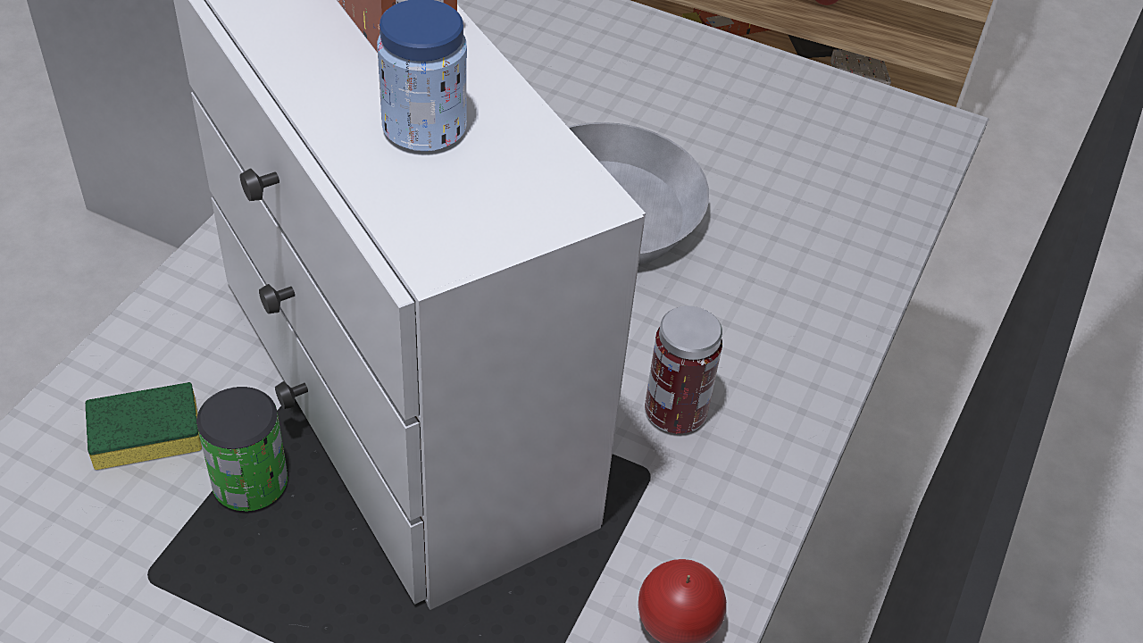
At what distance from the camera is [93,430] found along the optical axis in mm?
1303

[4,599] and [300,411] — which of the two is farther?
[300,411]

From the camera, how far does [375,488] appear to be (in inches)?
46.83

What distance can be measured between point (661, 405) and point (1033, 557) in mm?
1263

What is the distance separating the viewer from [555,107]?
5.722 feet

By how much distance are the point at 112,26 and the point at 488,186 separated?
158.9 centimetres

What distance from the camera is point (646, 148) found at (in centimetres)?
165.6

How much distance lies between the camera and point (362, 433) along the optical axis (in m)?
1.155

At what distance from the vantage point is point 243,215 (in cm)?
127.4

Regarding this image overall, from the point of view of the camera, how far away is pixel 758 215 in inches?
63.94

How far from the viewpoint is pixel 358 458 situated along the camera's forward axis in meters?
1.207

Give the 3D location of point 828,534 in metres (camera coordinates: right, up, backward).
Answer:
(0.458, -0.380, -2.337)

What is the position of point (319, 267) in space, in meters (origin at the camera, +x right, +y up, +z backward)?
(-0.208, 0.045, -1.081)

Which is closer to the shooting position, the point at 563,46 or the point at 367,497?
the point at 367,497

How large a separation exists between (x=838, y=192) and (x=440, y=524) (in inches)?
30.58

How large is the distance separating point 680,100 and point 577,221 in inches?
32.89

